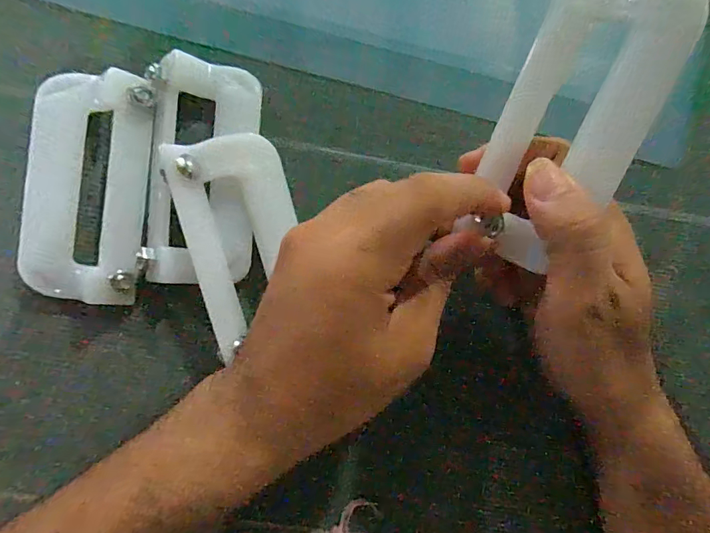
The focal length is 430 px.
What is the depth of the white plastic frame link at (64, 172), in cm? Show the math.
Endpoints: (111, 67), (91, 305)
Physical size: about 12.8 cm
Size in pixels = sqrt((111 - 91)^2 + (305 - 67)^2) = 239 px
Depth = focal length * physical size / size in pixels = 430 * 12.8 / 239 = 23.0 cm
